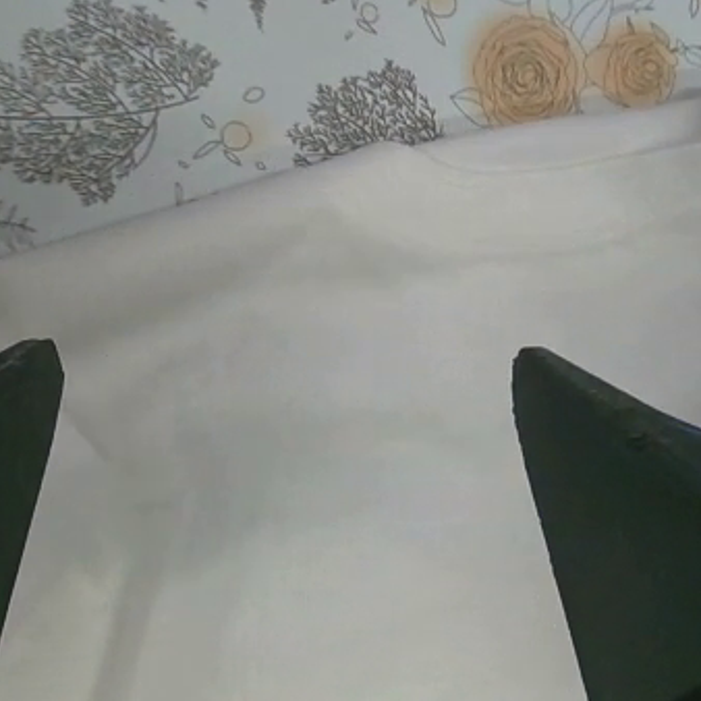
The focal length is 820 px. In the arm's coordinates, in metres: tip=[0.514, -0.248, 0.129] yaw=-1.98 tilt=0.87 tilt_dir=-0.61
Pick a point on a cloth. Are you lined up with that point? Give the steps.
Cloth: pixel (287, 552)
Going straight down, the gripper lands at: (208, 312)
Offset right in the picture ~ 0.026 m
Offset up in the picture ~ -0.078 m
Picture right, in the arm's axes = (cos(yaw), sin(yaw)) = (cos(-1.98), sin(-1.98)) = (-0.398, -0.917)
Picture up, in the arm's axes = (-sin(yaw), cos(yaw)) = (0.917, -0.398)
Move = offset right * picture right + offset up * picture up = 0.026 * (-0.398, -0.917) + (-0.078) * (0.917, -0.398) = (-0.082, 0.007) m
New position = tip + move = (0.514, -0.248) + (-0.082, 0.007) = (0.432, -0.241) m
Length of the move = sqrt((-0.082)**2 + 0.007**2) = 0.082 m
Lined up (within 0.02 m)? 0.082 >= 0.02, so no
